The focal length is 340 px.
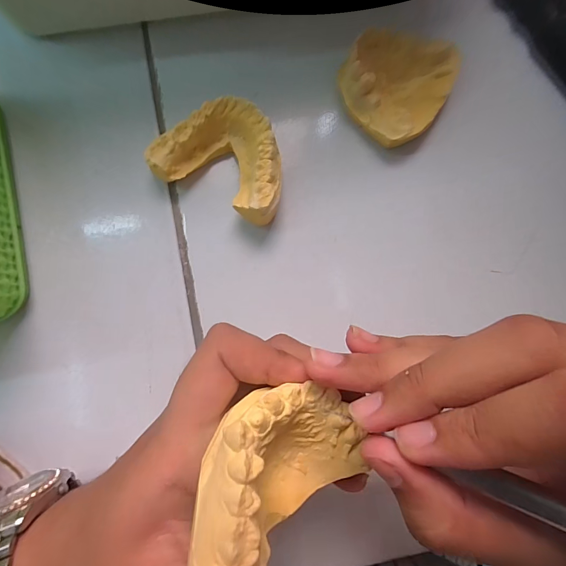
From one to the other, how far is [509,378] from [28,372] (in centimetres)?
21.5

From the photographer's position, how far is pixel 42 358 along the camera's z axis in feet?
0.60

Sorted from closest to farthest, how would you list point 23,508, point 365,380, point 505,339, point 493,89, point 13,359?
point 505,339 → point 365,380 → point 23,508 → point 13,359 → point 493,89

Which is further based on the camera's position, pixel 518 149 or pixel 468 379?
pixel 518 149

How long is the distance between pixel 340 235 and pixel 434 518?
0.477 feet

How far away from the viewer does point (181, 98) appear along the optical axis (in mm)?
198

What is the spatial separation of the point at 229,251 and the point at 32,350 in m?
0.12

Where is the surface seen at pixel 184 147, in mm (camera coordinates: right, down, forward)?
(-51, -71, 177)

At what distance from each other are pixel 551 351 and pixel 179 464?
10.5 centimetres

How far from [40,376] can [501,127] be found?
31.0cm

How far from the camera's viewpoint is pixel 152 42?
0.643 feet

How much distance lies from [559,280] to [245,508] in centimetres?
23.3

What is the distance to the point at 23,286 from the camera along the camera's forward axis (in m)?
0.17

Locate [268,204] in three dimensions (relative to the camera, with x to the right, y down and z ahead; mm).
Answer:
(-7, -40, 171)

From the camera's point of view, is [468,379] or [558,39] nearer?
[468,379]

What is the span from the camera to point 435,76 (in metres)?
0.19

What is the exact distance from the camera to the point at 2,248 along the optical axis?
165 mm

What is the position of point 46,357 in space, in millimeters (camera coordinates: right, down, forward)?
(-128, 40, 183)

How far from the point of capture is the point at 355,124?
19.4 centimetres

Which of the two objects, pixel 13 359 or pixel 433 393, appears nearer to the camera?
pixel 433 393

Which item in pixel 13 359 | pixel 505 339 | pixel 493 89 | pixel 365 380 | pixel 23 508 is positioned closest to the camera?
pixel 505 339

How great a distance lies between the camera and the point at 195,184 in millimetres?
192

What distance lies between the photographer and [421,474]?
8.7 cm
